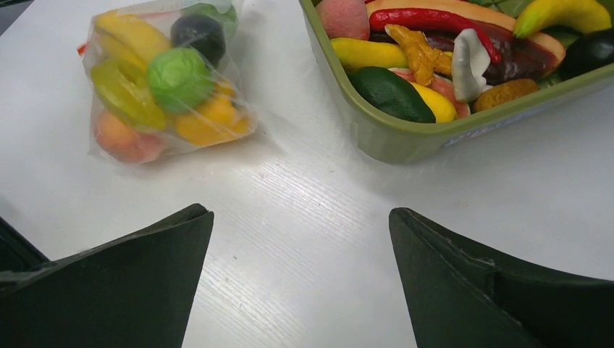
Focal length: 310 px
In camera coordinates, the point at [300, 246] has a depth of 15.2 inches.
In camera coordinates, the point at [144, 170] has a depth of 17.2 inches.
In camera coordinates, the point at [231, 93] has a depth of 14.9 inches.
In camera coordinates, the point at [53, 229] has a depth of 16.9 inches.
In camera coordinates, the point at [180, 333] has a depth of 4.5 inches.
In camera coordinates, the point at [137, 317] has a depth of 3.3 inches.
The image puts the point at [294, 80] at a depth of 17.7 inches.
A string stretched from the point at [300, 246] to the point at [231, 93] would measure 8.1 inches.
